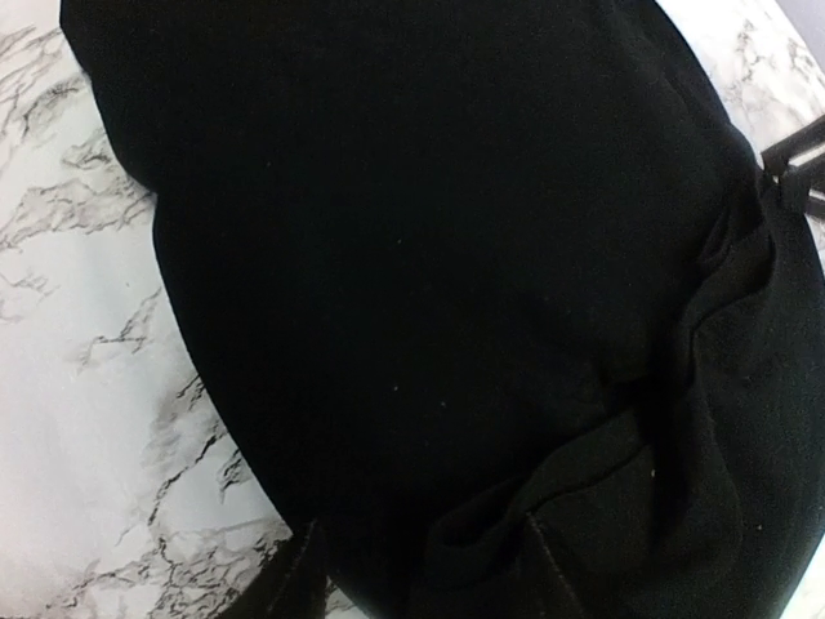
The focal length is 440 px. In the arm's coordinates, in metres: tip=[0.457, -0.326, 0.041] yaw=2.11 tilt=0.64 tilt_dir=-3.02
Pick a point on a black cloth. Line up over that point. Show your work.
Black cloth: pixel (413, 257)
Where the gripper would land: (406, 522)
Gap right in the picture ≈ 0.003 m
Gap up in the picture ≈ 0.074 m
Picture right, in the arm's axes = (cos(yaw), sin(yaw)) = (cos(2.11), sin(2.11)) = (-0.513, 0.858)
Picture up, in the arm's axes = (-sin(yaw), cos(yaw)) = (-0.858, -0.513)
Move = gap right × picture right + gap up × picture up = 0.003 × (-0.513, 0.858) + 0.074 × (-0.858, -0.513) = (-0.065, -0.035) m
Target = tip + move = (0.457, -0.326) + (-0.065, -0.035) = (0.392, -0.361) m
Length of the move = √((-0.065)² + (-0.035)²) = 0.074 m
Lined up to begin with (within 0.02 m)? 0.074 ≥ 0.02, so no
